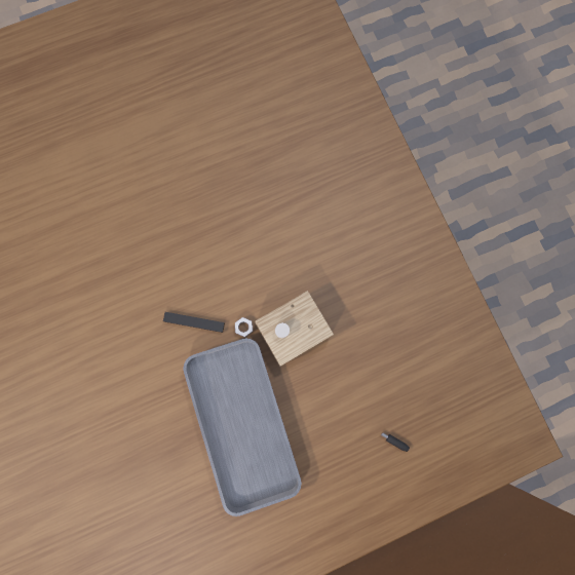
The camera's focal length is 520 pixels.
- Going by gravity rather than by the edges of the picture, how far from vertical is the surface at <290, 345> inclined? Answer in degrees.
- 90 degrees.
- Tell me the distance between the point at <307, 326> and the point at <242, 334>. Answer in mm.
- 104 mm.
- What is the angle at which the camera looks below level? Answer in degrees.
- 81 degrees.
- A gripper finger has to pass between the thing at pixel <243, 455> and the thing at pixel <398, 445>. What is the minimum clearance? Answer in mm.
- 137 mm.
